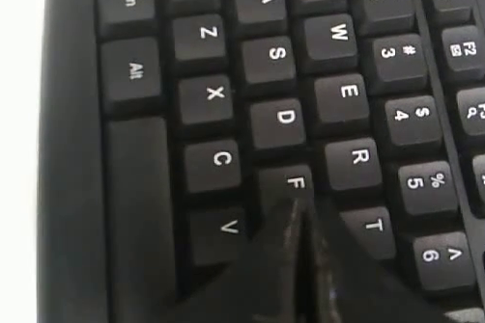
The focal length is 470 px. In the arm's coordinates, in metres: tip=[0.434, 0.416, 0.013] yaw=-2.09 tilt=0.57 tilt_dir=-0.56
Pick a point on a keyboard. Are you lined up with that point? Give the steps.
Keyboard: at (243, 62)
Going straight down, the gripper lands at: (303, 257)
Gap right in the picture ≈ -0.018 m
Gap up in the picture ≈ 0.053 m
Picture right, in the arm's axes = (cos(yaw), sin(yaw)) = (cos(-2.09), sin(-2.09)) = (-0.496, -0.868)
Picture up, in the arm's axes = (-sin(yaw), cos(yaw)) = (0.868, -0.496)
Move = gap right * picture right + gap up * picture up = -0.018 * (-0.496, -0.868) + 0.053 * (0.868, -0.496) = (0.055, -0.011) m
Goal = tip + move = (0.434, 0.416) + (0.055, -0.011) = (0.489, 0.405) m
Length of the move = sqrt(0.055^2 + (-0.011)^2) = 0.056 m
Lined up (within 0.02 m)? 0.056 >= 0.02, so no
